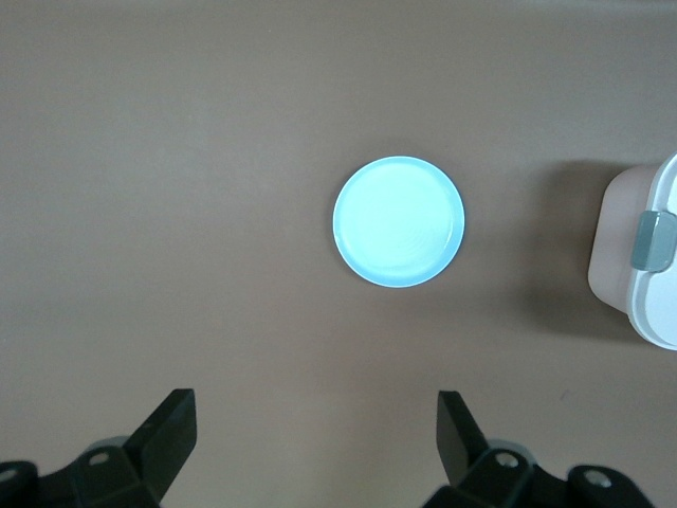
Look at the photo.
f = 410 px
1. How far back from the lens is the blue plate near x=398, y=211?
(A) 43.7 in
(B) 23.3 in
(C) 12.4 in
(B)
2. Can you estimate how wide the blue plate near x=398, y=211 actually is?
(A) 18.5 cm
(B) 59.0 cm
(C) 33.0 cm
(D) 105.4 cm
(A)
